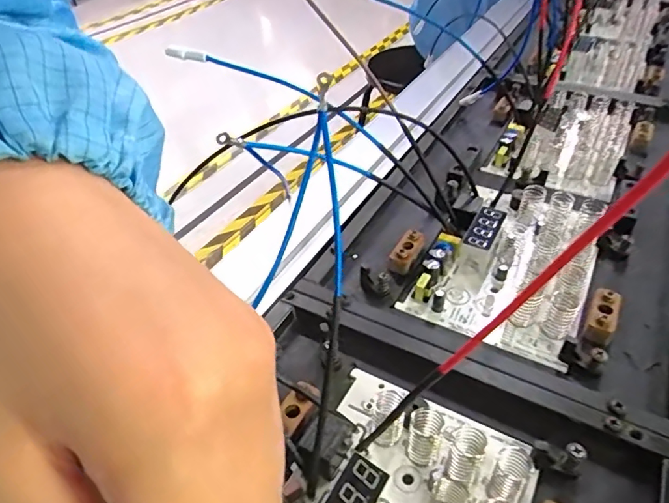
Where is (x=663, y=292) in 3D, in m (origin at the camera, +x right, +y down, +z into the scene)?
(0.186, 0.023, 0.283)

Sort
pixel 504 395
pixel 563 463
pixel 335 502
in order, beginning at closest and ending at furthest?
pixel 335 502
pixel 563 463
pixel 504 395

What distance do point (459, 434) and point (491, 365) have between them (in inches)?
1.47

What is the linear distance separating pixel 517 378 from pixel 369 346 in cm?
7.1

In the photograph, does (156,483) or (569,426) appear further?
(569,426)

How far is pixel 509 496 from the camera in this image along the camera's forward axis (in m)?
0.201

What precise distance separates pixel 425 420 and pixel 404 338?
0.042m

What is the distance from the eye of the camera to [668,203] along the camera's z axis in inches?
14.56

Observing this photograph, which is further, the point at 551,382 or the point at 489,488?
the point at 551,382

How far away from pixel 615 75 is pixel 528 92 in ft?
0.424

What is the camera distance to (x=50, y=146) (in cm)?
12.7

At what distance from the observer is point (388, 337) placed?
0.253m

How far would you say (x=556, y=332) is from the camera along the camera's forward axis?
262 mm

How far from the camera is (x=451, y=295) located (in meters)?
0.287

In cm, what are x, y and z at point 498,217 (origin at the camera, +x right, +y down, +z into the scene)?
(10.0, -2.0, 30.4)

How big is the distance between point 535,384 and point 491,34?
0.397m

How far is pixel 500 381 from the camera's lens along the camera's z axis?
0.232m

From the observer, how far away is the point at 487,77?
0.484 meters

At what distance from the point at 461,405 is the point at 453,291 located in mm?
76

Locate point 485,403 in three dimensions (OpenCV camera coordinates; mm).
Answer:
(69, 70, 229)

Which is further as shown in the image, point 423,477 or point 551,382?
point 551,382

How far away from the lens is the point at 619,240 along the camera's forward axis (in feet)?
1.006

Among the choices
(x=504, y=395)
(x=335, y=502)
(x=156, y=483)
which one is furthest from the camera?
(x=504, y=395)
